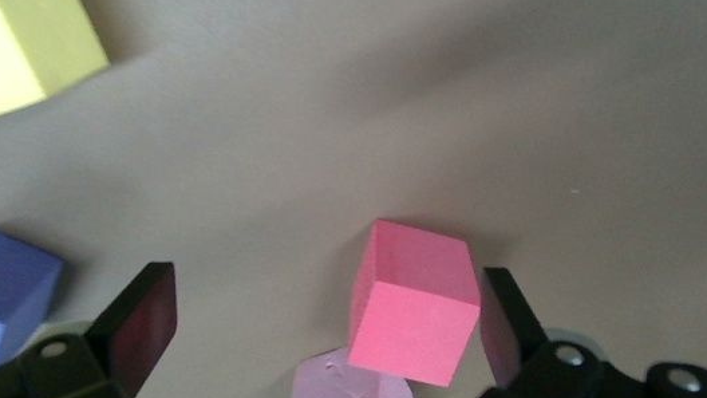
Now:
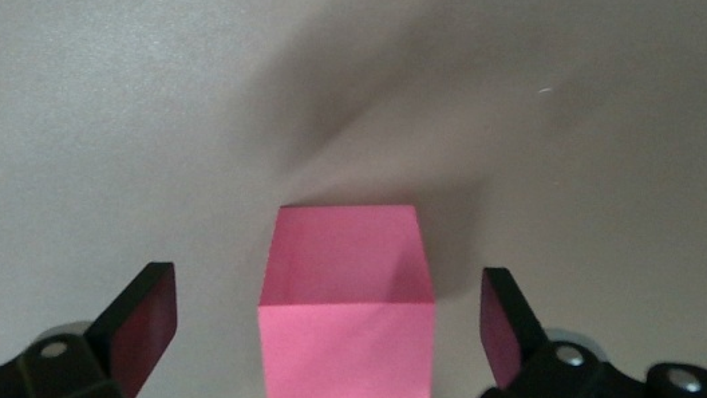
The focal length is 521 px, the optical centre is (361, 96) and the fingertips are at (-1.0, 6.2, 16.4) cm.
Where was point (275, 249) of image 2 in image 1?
[377, 246]
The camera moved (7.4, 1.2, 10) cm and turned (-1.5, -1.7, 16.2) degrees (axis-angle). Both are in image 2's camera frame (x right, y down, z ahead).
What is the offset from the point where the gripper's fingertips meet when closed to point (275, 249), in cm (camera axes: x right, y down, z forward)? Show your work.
In image 1: (377, 246)
Lens distortion: small
Corrected for the turn = (377, 246) rotated by (1.5, 1.7, -16.2) degrees = (431, 219)
Parallax in x = 431 - 275 = 156 px
Pixels from centre = 431 - 361 = 70 px
Depth = (focal length · move right - pixels from centre · move ahead) / parallax = (521 · 7.4 - 70 · 10) / 156 = (3855.4 - 700) / 156 = 3155.4 / 156 = 20.2 cm
Right of the camera = (x - centre x) · depth / focal length = (275 - 361) · 20.2 / 521 = -3.3 cm
Down from the camera = (y - centre y) · depth / focal length = (249 - 96) · 20.2 / 521 = 5.9 cm
From the fingertips = (right, down, depth) - fingertips = (-3.3, 5.9, 20.2) - (-1.0, 6.2, 16.4) = (-2.3, -0.3, 3.8) cm
If I closed now, would that point be between the fingertips? no
